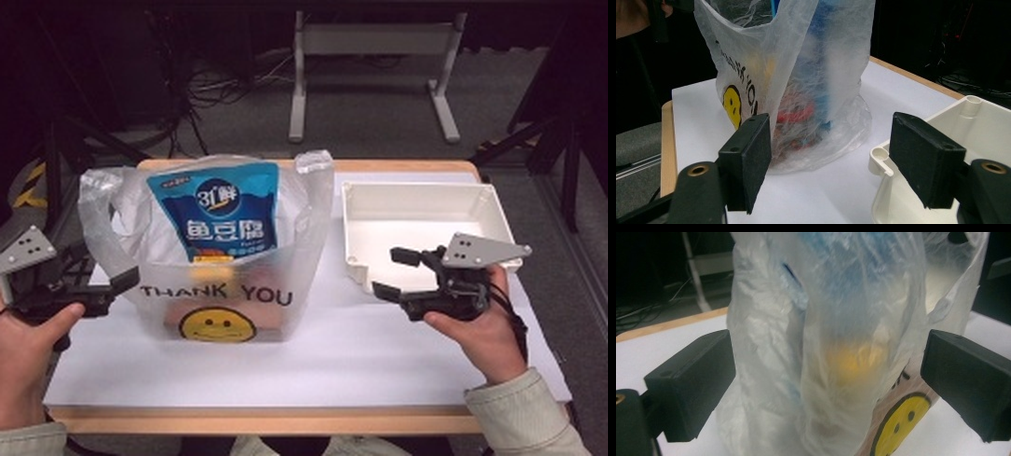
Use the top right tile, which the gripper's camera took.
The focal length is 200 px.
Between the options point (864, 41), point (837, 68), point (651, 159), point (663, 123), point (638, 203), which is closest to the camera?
point (864, 41)

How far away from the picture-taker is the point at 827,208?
24.7 centimetres

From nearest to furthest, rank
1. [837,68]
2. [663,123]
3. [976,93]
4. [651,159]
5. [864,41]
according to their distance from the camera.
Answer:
[864,41] → [837,68] → [663,123] → [651,159] → [976,93]

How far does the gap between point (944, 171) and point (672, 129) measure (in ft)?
1.530

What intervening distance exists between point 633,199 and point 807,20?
132.7cm

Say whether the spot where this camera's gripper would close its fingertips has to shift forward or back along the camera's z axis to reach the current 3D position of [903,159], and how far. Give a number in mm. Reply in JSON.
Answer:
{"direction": "back", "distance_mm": 23}

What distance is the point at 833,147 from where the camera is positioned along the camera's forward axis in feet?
0.989

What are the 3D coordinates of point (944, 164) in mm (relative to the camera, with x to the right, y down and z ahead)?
(44, 18, 67)

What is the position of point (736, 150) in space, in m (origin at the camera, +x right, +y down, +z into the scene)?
(-0.026, 0.013, 0.068)

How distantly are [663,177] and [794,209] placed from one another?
22.8cm

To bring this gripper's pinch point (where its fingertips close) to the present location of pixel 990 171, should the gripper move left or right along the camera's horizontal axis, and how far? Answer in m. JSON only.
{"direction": "right", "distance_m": 0.044}

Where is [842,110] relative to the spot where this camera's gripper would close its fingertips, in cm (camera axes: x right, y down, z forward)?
(3.7, -0.9, 20.1)

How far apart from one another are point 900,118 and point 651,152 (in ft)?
5.184

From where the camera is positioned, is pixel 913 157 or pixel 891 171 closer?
pixel 913 157

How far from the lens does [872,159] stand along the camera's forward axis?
205 mm

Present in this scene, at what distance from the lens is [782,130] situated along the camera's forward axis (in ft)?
0.909

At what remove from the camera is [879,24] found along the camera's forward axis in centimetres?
143.9

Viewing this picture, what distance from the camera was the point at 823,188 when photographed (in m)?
0.268

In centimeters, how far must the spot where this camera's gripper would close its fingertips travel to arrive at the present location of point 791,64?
9.1

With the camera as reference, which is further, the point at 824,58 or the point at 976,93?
the point at 976,93

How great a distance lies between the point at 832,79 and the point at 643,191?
127.1 cm

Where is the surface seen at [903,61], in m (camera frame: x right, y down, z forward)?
(0.713, -0.401, 1.596)

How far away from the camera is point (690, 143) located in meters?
0.351

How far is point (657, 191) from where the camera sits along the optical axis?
1.030 m

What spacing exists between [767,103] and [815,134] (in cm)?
12.2

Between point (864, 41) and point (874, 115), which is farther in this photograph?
point (874, 115)

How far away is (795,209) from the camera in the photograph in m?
0.248
